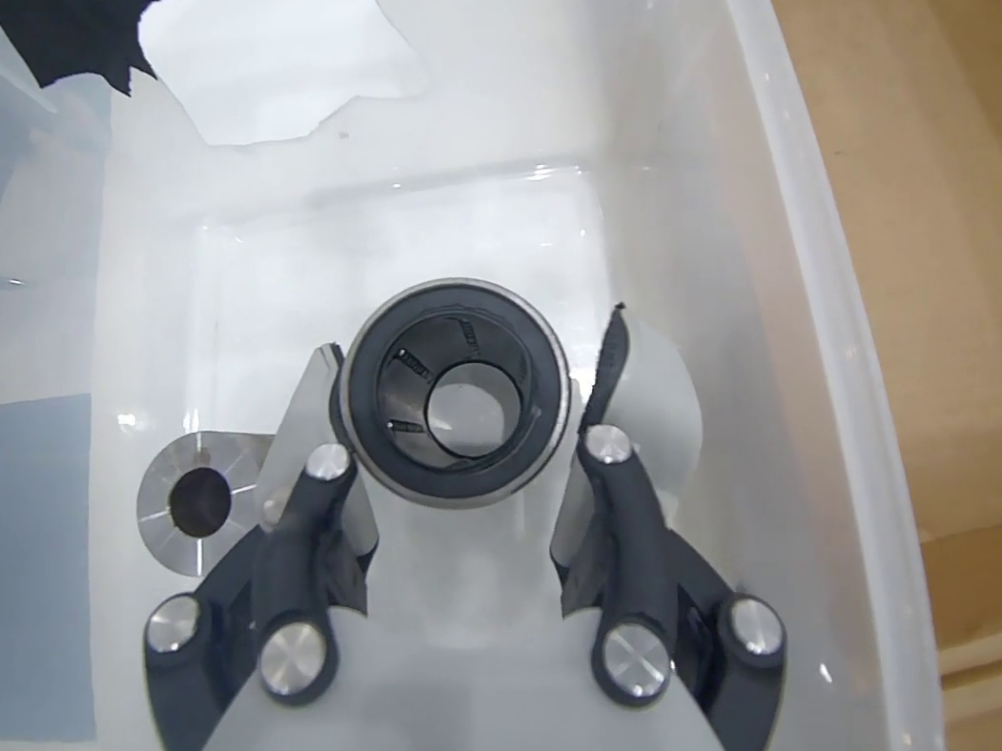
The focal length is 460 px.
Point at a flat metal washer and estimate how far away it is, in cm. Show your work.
Pixel: (199, 502)
Opposite edges: (185, 574), (210, 431)
Apparent size = √((210 − 185)² + (574 − 431)²) = 145 px
Actual size ≈ 3.9 cm
Depth = focal length × actual size / apparent size = 460 × 3.9 / 145 = 12.4 cm
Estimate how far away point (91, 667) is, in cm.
16.0
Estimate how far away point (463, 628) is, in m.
0.158
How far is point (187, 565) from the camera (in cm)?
12.0
